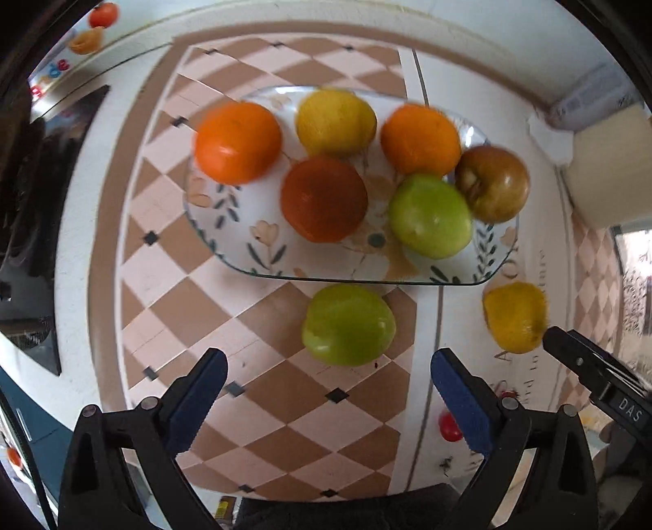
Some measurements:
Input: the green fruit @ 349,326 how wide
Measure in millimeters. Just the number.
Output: 56
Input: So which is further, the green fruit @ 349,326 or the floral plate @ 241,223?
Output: floral plate
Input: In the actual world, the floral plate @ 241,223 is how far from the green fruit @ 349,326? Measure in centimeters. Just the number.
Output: 10.7
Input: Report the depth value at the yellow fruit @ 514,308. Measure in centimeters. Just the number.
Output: 15.8
